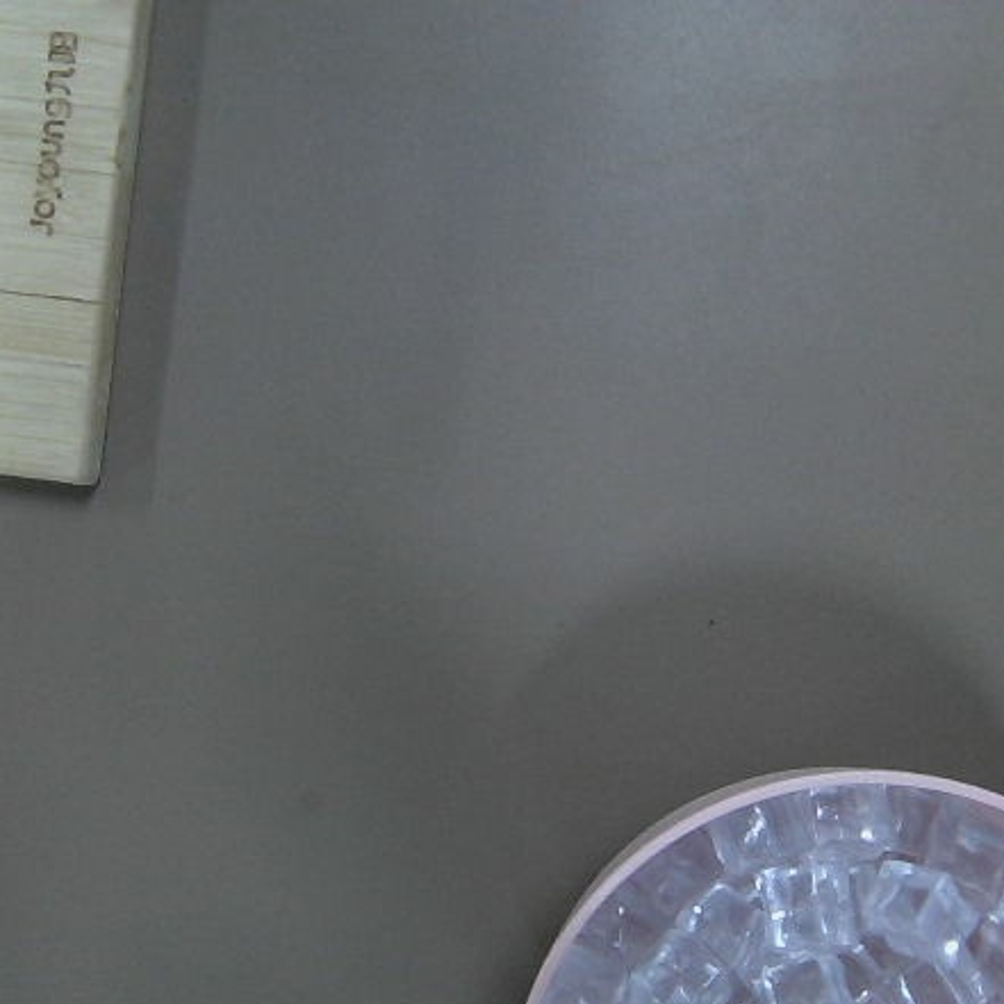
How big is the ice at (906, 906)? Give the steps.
Real size ≈ 3.3 cm
Edge pixels: (868, 894), (970, 928)
Apparent size = sqrt((970 - 868)^2 + (928 - 894)^2) = 108 px
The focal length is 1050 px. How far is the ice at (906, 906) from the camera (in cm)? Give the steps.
Distance from the camera = focal length * real size / apparent size = 1050 * 3.3 / 108 = 32.1 cm
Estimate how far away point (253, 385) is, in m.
0.384
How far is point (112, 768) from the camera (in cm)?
38.9
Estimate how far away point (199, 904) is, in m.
0.390
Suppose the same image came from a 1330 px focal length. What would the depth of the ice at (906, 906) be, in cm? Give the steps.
Distance from the camera = focal length * real size / apparent size = 1330 * 3.3 / 108 = 40.6 cm
